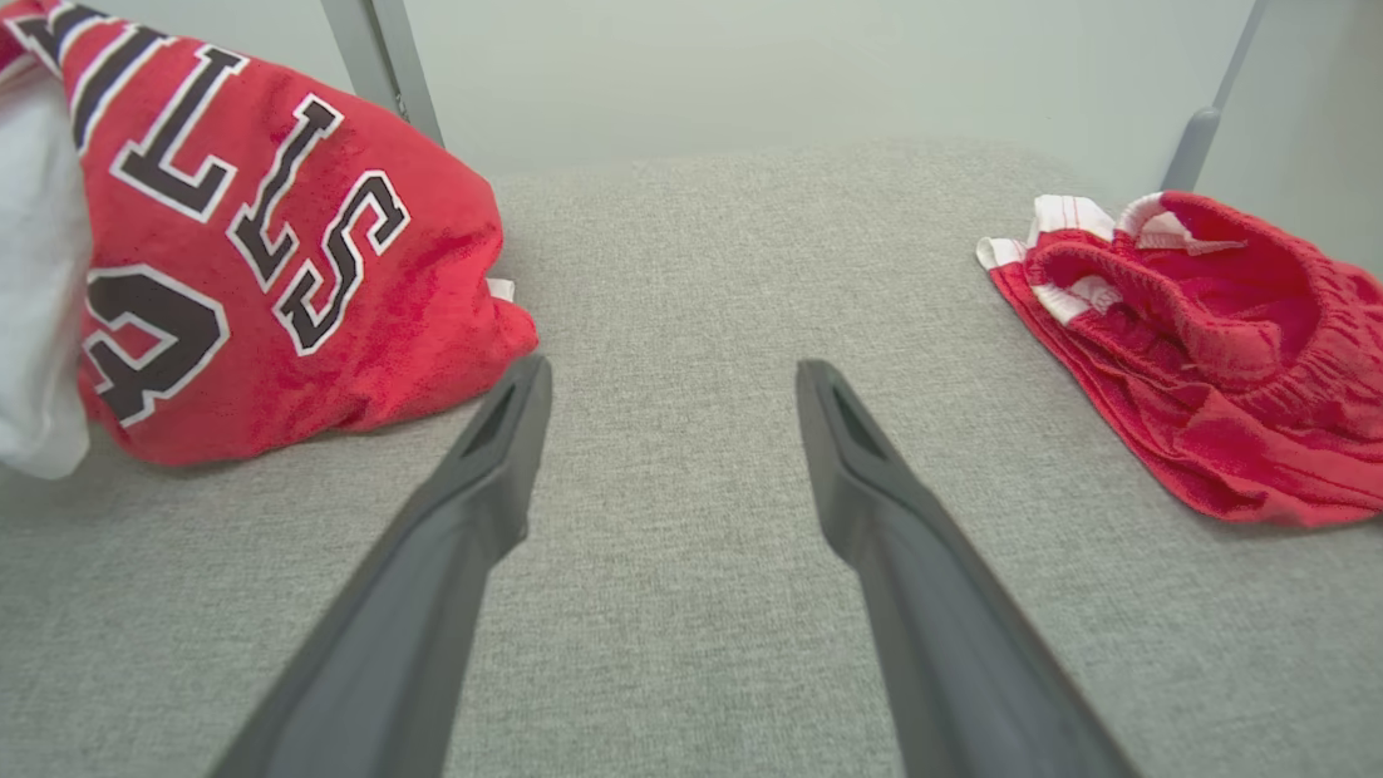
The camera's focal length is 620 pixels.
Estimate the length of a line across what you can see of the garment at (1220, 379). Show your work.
Physical size: about 9.1 cm
Endpoints: (1167, 487), (1292, 237)
Size in pixels = sqrt((1292 - 1167)^2 + (487 - 237)^2) = 280 px
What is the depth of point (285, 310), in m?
0.210
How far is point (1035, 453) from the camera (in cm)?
20.5
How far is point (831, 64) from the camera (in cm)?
68.5
